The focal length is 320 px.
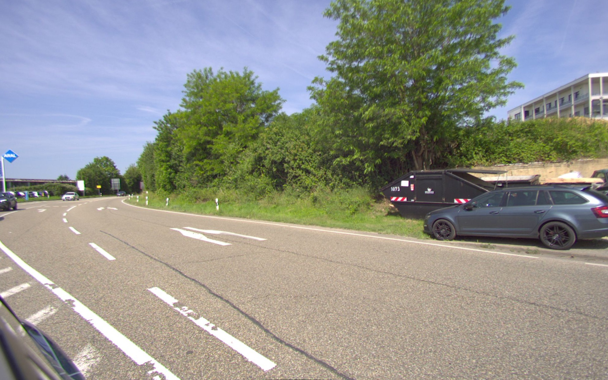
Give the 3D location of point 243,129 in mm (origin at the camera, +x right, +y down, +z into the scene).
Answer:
(-4769, -4912, 26767)

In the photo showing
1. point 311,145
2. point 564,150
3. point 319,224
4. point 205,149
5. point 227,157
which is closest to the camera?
point 319,224

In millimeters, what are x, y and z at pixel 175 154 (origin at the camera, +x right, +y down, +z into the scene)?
(-13126, -3561, 33406)

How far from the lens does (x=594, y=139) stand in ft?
50.0

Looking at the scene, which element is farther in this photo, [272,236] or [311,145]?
[311,145]

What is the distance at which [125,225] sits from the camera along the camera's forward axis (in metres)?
15.2

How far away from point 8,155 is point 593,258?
216 ft

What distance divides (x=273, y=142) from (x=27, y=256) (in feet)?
48.1

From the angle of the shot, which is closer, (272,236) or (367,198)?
(272,236)

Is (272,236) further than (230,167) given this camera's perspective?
No

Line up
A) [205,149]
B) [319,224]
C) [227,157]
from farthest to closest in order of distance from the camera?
[205,149] → [227,157] → [319,224]

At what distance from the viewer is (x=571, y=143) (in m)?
15.6

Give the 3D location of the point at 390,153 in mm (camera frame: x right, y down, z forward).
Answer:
(4579, -1717, 15833)

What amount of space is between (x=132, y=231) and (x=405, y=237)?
10139 millimetres

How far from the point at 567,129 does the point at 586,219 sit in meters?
11.0

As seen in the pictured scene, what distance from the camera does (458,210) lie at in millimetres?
9079

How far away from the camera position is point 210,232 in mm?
11885

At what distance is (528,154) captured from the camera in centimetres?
1567

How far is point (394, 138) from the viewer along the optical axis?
16548 millimetres

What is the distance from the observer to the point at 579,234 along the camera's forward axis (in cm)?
717

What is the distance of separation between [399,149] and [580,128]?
928 centimetres

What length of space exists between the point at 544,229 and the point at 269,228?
28.8 ft

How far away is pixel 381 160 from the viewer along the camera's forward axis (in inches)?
638
